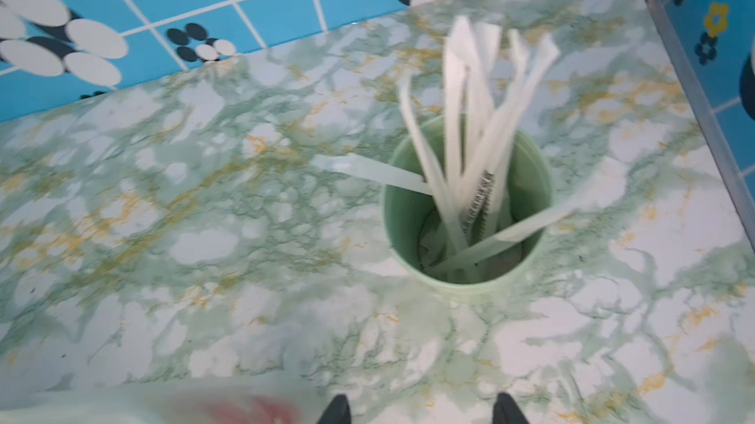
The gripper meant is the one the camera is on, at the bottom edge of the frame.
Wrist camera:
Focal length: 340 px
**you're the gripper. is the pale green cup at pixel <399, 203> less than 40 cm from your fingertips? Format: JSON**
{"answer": true}

